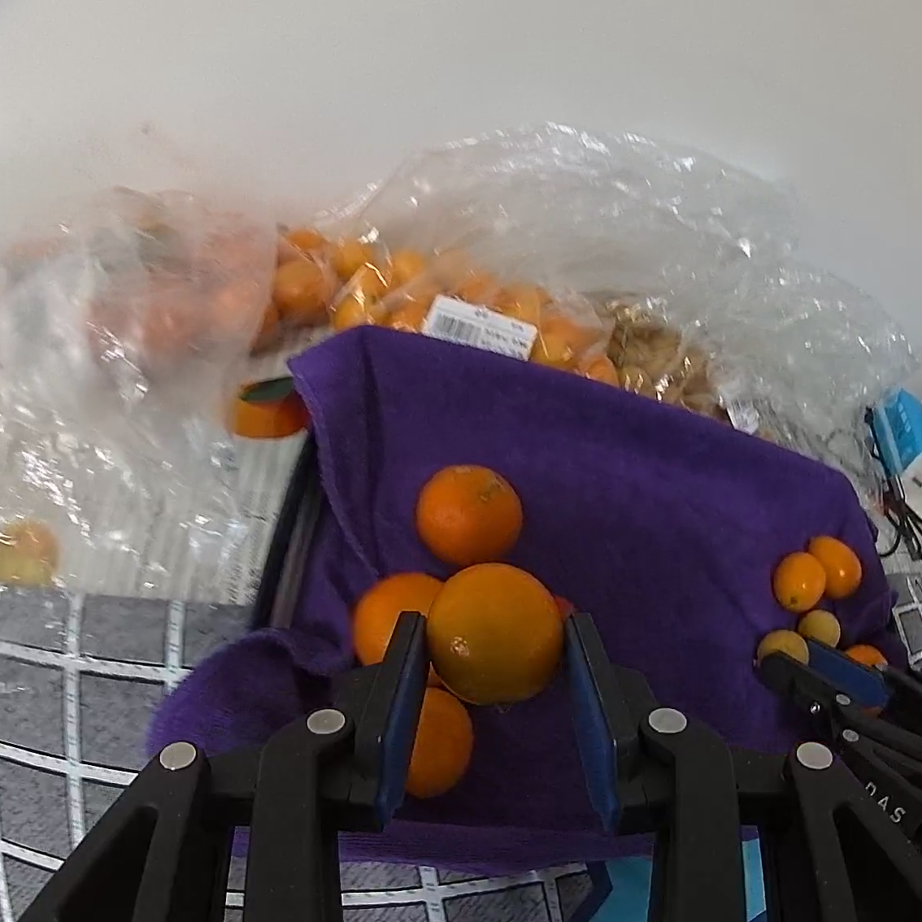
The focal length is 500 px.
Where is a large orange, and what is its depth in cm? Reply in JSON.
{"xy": [401, 593], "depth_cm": 15.5}
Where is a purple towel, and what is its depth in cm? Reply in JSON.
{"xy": [663, 519], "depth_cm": 24.8}
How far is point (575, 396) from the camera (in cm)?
24.3
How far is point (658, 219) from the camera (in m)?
0.27
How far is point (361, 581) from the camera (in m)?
0.17
